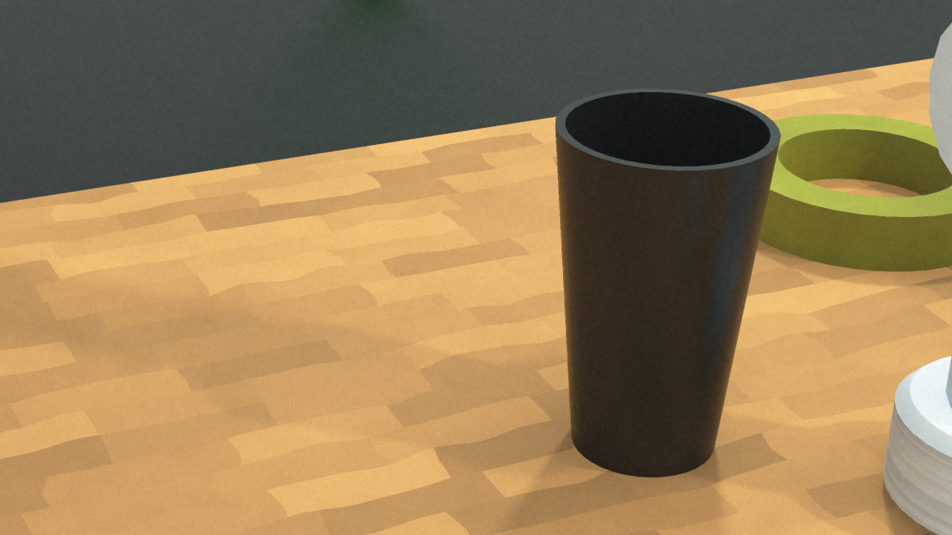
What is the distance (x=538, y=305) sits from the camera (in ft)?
2.057

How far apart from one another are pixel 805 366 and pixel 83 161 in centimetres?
217.3

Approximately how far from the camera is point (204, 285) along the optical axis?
636 mm

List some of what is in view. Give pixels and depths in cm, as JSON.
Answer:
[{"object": "cup", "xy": [657, 267], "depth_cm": 48.2}]

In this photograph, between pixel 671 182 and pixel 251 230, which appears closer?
pixel 671 182

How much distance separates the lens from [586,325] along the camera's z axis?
1.658ft

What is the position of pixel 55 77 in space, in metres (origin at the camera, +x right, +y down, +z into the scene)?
(-0.756, -0.341, 2.969)

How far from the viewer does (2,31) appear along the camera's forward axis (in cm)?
319.7

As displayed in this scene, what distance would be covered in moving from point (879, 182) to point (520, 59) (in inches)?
94.51

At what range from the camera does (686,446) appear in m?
0.520

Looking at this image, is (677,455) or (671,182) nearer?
(671,182)

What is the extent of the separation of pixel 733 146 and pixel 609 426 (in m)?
0.096

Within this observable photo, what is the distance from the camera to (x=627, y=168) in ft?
1.538

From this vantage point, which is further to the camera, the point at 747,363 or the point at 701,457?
the point at 747,363

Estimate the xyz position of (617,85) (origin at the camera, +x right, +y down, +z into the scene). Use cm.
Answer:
(25.7, -33.2, 300.1)

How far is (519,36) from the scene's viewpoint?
3.244m

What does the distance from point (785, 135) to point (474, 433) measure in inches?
10.00

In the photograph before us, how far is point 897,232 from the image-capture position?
653mm
